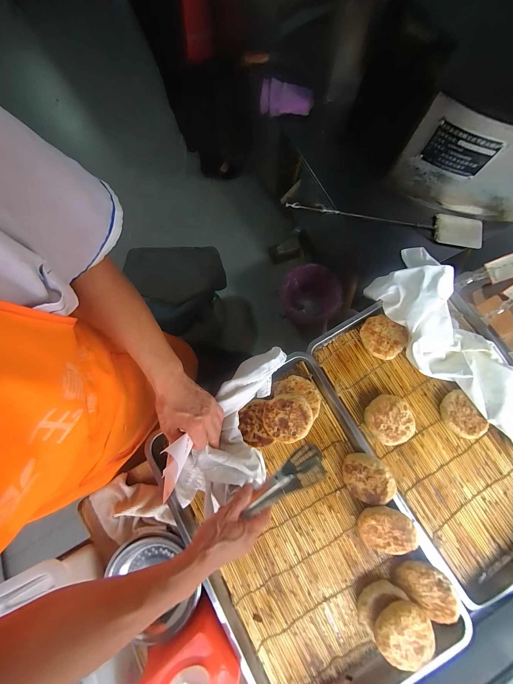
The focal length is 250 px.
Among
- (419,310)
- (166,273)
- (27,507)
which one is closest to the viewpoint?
(27,507)

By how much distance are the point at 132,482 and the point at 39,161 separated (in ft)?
1.78

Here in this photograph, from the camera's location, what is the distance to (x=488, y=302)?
1.885 feet

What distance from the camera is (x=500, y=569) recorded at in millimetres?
456

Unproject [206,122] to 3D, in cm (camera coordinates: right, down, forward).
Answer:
(-23.9, -104.4, 116.5)

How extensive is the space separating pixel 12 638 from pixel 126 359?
0.33 m

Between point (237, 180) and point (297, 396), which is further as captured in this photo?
point (237, 180)

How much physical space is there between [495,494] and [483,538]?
0.288 ft

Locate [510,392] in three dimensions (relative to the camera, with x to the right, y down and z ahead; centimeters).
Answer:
(48.5, 9.6, 46.8)

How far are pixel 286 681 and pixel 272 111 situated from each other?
119.8 centimetres

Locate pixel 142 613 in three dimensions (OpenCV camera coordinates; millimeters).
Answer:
(-136, 324, 292)

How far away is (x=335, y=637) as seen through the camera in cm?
45.4

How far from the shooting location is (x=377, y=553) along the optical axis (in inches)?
18.87

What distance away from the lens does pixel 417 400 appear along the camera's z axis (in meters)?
0.52

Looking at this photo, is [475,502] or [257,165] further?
[257,165]

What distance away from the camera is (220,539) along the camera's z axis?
1.156ft

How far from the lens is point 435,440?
50.2 cm

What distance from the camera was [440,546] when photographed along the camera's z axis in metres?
0.47

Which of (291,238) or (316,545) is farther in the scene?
(291,238)

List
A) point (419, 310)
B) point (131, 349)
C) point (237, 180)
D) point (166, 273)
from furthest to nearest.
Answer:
point (237, 180) → point (166, 273) → point (419, 310) → point (131, 349)

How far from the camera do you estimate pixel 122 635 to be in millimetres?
281

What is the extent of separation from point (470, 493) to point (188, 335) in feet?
2.99

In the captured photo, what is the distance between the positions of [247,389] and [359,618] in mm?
464
